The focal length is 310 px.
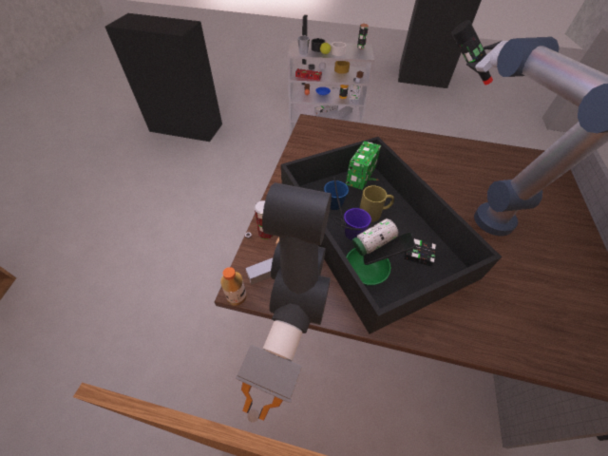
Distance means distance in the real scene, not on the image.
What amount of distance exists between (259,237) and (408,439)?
1.124 metres

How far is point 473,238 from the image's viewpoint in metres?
0.898

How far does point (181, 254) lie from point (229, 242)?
0.295 meters

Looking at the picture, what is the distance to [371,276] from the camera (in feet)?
3.042

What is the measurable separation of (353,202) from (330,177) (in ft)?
0.512

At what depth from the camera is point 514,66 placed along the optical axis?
2.865ft

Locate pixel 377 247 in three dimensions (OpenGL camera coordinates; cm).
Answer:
(21.2, -5.6, -89.9)

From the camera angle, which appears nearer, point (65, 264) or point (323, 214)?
point (323, 214)

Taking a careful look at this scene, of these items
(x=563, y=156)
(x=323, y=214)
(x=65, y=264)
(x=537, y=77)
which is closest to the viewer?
(x=323, y=214)

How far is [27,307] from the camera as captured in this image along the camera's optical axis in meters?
1.699

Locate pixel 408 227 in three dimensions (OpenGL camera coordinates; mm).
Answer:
(352, 2, -1054)

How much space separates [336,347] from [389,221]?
94.0 cm

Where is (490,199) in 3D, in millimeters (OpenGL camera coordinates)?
(603, 90, -1006)

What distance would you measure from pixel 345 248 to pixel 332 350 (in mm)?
810

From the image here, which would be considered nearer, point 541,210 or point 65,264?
point 541,210

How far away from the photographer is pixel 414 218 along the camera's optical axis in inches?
42.47

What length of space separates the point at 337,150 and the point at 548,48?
63.6 centimetres

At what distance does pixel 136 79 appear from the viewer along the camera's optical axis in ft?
7.693

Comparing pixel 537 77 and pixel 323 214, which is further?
pixel 537 77

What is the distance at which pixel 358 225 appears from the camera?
1.000m

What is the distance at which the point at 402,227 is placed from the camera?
41.49 inches

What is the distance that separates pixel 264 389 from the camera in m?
0.588

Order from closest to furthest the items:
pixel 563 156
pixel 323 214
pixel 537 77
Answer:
1. pixel 323 214
2. pixel 563 156
3. pixel 537 77
